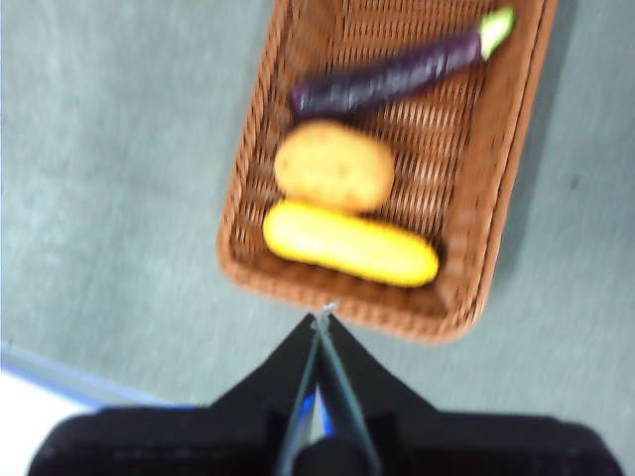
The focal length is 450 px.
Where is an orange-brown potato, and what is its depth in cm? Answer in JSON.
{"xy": [333, 167], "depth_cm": 31.0}
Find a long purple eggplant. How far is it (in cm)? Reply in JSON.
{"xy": [397, 73], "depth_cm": 33.1}
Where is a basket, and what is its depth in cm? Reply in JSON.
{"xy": [496, 213], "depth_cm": 28.9}
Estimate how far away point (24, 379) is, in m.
0.44
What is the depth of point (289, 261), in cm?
35.4
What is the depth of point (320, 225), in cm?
32.7
